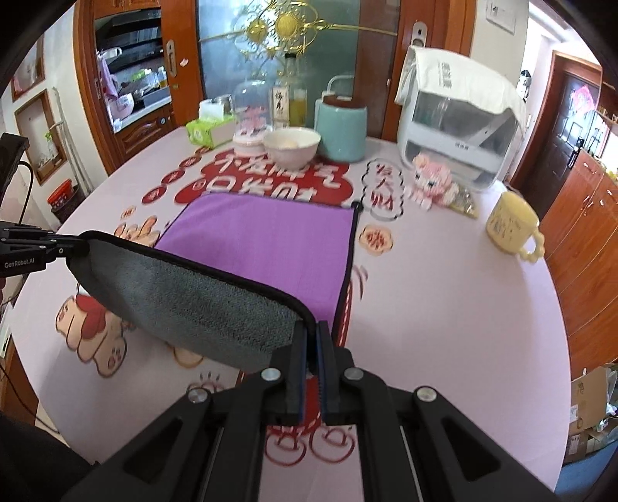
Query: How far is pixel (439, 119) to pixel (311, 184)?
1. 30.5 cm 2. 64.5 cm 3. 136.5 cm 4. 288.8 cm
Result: 1
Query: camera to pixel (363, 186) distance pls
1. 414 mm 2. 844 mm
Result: 1
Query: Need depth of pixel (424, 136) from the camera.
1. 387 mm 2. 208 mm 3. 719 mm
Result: 1
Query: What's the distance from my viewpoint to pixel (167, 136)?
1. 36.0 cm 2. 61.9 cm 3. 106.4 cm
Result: 2
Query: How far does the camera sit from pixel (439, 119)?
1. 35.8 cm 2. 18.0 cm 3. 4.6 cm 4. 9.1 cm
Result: 1
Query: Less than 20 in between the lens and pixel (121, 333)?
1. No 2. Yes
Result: 2
